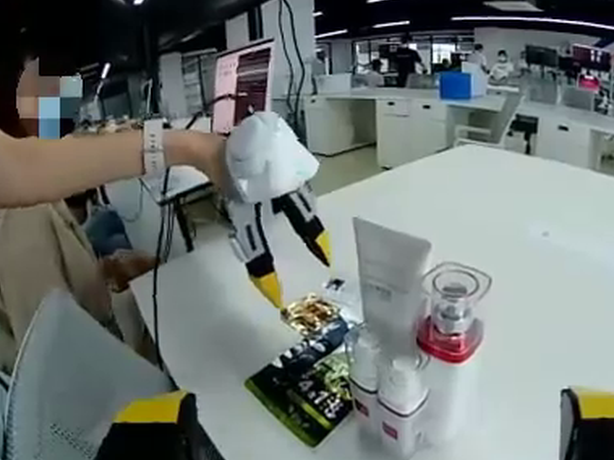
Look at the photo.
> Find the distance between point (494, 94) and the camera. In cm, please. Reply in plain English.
Its depth is about 291 cm.
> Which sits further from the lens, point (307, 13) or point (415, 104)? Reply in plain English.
point (307, 13)
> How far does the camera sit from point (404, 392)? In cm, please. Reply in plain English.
The depth is 19 cm.
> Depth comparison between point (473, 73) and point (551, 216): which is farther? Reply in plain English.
That's point (473, 73).
